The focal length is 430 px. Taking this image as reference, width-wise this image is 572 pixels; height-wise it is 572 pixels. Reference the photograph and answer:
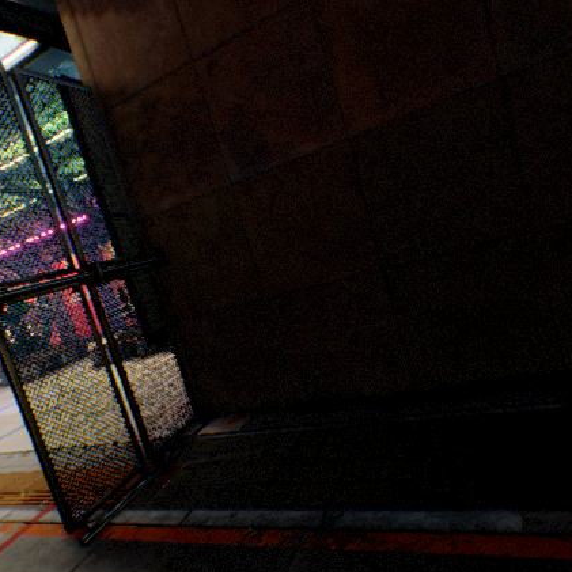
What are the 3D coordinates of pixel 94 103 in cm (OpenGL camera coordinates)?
(-258, 244, -577)

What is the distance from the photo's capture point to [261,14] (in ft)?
16.2

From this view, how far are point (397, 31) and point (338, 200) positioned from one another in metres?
1.72

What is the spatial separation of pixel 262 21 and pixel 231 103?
913 mm

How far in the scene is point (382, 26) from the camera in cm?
457

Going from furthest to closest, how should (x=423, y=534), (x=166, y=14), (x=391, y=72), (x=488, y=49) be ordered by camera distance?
(x=166, y=14), (x=391, y=72), (x=488, y=49), (x=423, y=534)

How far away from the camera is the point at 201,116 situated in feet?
17.8

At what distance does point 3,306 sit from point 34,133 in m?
2.17

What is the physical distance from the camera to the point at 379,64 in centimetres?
464

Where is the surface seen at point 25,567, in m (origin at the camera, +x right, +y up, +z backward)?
(-2.45, -2.63, -3.80)

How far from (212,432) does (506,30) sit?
5.42m

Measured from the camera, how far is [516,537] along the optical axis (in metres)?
2.77

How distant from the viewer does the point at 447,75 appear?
14.6ft

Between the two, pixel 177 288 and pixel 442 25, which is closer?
pixel 442 25

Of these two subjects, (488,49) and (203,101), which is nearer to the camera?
(488,49)

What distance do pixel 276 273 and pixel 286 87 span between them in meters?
2.14

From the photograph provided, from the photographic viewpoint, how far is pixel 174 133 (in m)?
5.59

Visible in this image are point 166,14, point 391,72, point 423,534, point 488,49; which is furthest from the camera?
point 166,14

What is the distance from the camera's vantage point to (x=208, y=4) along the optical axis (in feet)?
16.8

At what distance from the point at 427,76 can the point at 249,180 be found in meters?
2.18

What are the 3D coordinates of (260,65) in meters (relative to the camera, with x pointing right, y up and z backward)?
(-0.31, 2.50, -5.05)

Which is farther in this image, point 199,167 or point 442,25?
point 199,167

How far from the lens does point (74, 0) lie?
5.70 meters
